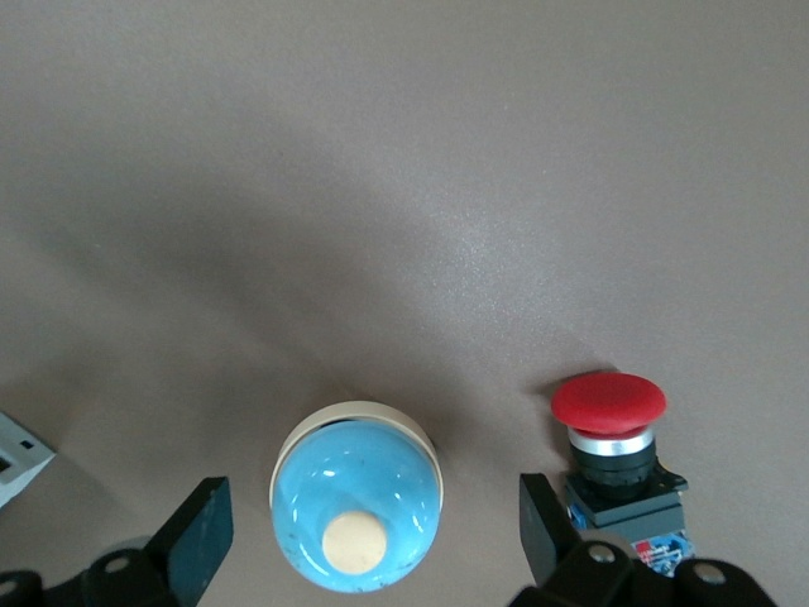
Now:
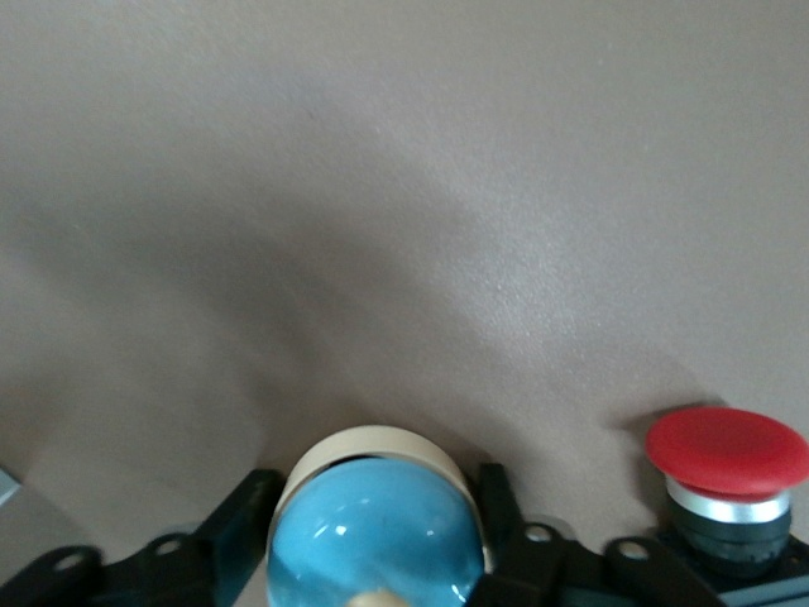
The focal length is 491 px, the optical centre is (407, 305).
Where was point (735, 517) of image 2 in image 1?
[611, 451]
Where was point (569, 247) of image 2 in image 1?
[488, 251]
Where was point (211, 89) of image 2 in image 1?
[202, 135]
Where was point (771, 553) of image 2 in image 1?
[639, 477]
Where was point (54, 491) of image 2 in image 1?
[84, 458]
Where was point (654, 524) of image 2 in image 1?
[565, 468]
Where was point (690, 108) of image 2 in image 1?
[578, 140]
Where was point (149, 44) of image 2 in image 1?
[152, 101]
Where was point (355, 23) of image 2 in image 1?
[314, 81]
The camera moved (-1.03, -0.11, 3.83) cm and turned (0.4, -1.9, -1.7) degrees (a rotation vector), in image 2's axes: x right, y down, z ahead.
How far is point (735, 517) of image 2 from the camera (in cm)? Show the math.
Same point in image 1: (611, 451)
Lens distortion: small
Corrected for the turn = (611, 451) rotated by (-0.4, 1.9, 1.7) degrees = (626, 463)
Shift in x = 626 - 735 = -109 px
Pixels from centre = 626 - 407 = 219 px
Depth = (focal length * move right - pixels from centre * move ahead) / shift = (491 * (-1.03) - 219 * 3.83) / (-109) = (-505.73 - 838.77) / (-109) = -1344.5 / (-109) = 12.3 cm
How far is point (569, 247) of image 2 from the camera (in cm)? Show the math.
Same point in image 1: (488, 251)
Lens distortion: small
Corrected for the turn = (488, 251) rotated by (-0.4, 1.9, 1.7) degrees = (506, 257)
Shift in x = 506 - 569 = -63 px
Pixels from centre = 506 - 407 = 99 px
Depth = (focal length * move right - pixels from centre * move ahead) / shift = (491 * (-1.03) - 99 * 3.83) / (-63) = (-505.73 - 379.17) / (-63) = -884.9 / (-63) = 14.0 cm
